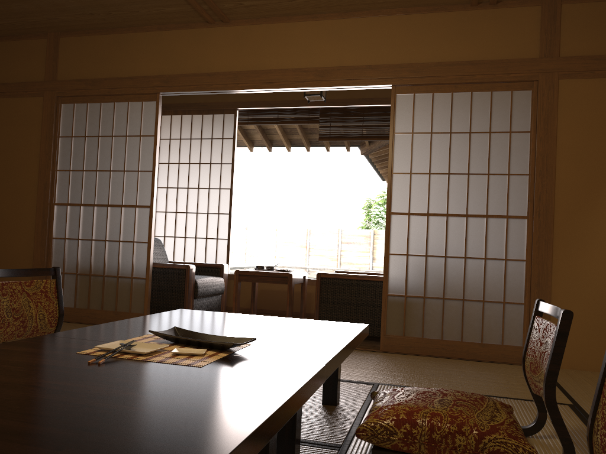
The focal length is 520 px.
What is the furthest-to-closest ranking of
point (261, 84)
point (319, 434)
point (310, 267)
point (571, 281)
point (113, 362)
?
1. point (310, 267)
2. point (261, 84)
3. point (571, 281)
4. point (319, 434)
5. point (113, 362)

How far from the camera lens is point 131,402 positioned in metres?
1.09

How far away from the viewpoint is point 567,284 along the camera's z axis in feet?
11.4

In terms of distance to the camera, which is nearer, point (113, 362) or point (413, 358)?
point (113, 362)

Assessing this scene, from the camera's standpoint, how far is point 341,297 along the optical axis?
166 inches

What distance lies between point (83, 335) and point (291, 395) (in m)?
0.98

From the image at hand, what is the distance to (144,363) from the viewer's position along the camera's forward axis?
1450 millimetres

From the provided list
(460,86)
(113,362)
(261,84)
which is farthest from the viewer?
(261,84)

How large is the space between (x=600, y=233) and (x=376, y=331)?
1722 mm

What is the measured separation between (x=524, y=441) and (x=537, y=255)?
6.94 ft

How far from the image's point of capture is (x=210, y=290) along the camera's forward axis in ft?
16.1

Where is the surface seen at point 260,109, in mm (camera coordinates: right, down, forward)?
(-476, -1448, 5909)

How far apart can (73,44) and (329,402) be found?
387cm

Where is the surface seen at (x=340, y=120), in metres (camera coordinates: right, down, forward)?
(0.41, -1.27, 5.70)

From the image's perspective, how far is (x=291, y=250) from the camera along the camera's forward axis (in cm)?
1205

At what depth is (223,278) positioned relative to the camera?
530 cm

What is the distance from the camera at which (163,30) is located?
170 inches

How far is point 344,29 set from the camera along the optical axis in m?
3.93

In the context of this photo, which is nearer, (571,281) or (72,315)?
(571,281)

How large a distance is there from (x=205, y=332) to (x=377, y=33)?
2785mm

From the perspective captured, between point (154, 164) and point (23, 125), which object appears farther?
point (23, 125)

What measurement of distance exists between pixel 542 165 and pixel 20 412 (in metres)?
3.44

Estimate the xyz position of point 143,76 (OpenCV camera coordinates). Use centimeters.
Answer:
(-132, -133, 433)
